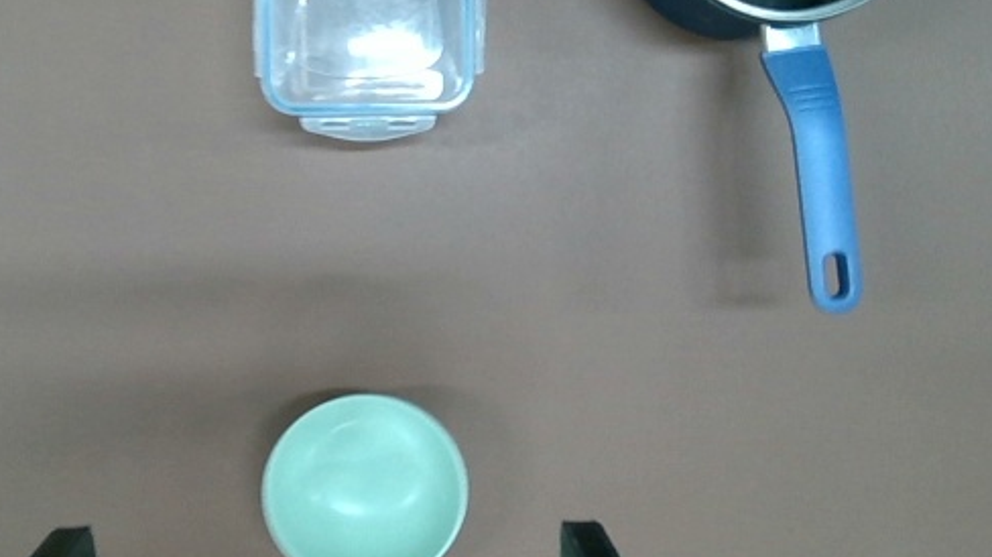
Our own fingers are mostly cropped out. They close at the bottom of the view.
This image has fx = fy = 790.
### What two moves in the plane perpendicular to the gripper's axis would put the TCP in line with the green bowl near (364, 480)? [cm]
To center the green bowl near (364, 480) on the tool axis, the gripper moves 0.3cm to the right and 15.1cm down.

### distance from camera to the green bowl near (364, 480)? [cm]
56.7cm or so.

